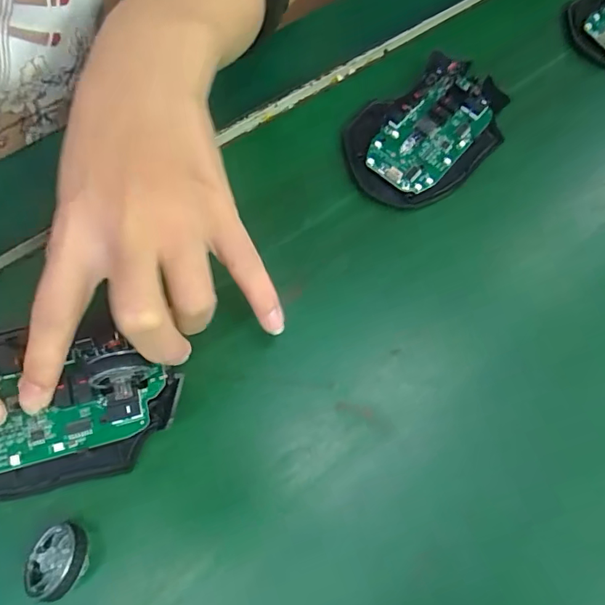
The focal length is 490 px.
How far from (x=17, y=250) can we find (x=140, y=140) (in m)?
0.110

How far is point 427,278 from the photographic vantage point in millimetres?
800

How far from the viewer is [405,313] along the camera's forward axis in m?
0.825

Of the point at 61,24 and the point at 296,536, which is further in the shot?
the point at 296,536

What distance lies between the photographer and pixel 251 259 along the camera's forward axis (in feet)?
0.704

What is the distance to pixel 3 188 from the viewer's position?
0.291 meters

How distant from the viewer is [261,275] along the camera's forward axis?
0.217 m

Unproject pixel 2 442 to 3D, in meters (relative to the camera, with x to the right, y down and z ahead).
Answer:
(-0.127, 0.059, 0.205)

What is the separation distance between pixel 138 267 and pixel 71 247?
2.9 centimetres

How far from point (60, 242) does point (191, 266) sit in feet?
0.166

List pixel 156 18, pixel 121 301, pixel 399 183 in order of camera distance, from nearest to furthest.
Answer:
1. pixel 121 301
2. pixel 156 18
3. pixel 399 183

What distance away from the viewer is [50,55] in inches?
9.22

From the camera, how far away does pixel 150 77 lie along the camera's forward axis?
0.645ft

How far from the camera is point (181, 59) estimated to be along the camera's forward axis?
200mm

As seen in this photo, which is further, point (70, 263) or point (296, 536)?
point (296, 536)

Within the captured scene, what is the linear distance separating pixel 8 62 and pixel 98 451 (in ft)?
0.586

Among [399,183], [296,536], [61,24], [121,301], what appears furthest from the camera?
[296,536]

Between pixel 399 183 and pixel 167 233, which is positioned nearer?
pixel 167 233

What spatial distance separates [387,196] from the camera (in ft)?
0.916

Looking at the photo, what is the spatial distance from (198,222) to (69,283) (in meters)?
0.056

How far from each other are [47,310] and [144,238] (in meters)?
0.050

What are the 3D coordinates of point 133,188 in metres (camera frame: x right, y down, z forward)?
(-0.065, -0.044, 0.186)

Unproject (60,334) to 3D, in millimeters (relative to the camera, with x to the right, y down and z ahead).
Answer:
(-98, 13, 197)
